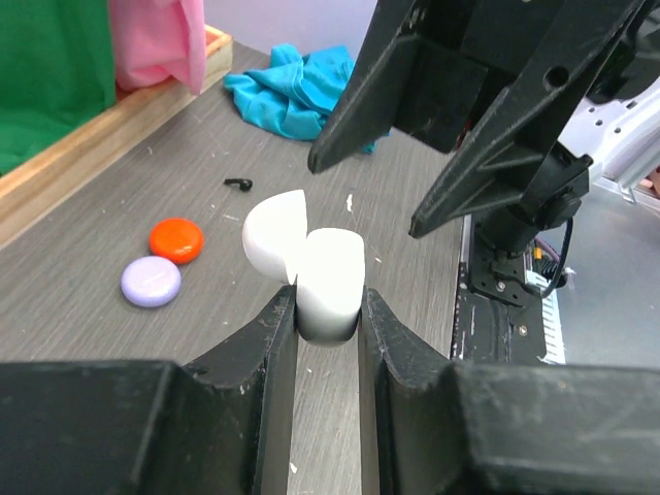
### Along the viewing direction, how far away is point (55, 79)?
around 15 inches

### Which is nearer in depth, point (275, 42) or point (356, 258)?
point (356, 258)

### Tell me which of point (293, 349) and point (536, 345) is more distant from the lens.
point (536, 345)

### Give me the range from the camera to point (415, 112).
around 9 inches

